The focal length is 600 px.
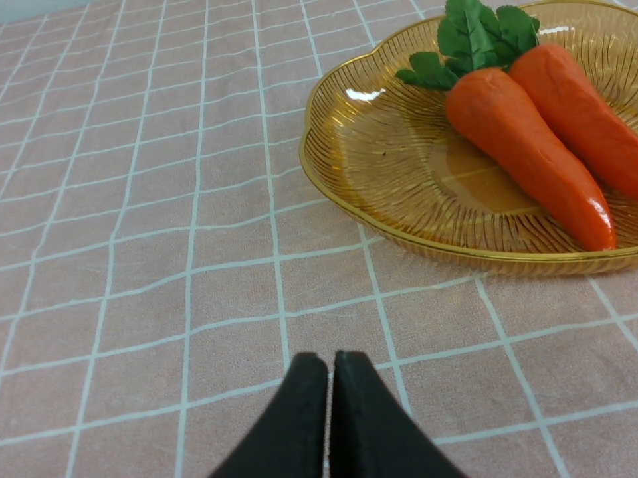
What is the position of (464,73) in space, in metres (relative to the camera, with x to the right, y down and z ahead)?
(0.090, -0.103, 0.375)

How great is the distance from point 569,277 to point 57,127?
398 millimetres

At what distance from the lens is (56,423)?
0.885ft

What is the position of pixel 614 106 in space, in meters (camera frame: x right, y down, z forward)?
(0.179, -0.080, 0.367)

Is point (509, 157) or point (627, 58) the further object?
point (627, 58)

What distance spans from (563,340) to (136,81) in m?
0.415

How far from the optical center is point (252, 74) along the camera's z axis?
0.491m

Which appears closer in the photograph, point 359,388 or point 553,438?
point 359,388

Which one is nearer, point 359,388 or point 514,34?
point 359,388

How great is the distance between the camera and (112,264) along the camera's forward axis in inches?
13.55

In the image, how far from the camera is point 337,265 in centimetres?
31.2

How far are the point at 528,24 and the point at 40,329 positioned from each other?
33.6cm

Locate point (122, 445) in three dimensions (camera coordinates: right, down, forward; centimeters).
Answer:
(-8.4, 8.8, 25.5)

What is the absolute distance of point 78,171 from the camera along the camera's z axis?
0.428 metres

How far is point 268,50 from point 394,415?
1.556ft

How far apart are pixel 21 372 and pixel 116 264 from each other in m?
0.077

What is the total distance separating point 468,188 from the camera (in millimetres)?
337

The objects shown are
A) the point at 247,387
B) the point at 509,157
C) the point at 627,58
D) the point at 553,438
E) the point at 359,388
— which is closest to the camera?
the point at 359,388

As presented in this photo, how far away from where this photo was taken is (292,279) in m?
0.310

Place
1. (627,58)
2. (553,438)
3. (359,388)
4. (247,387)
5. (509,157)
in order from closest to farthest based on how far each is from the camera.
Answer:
(359,388)
(553,438)
(247,387)
(509,157)
(627,58)

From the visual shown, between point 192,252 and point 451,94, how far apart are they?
0.177 metres

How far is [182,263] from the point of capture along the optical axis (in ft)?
1.094

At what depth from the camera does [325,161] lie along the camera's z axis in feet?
1.139
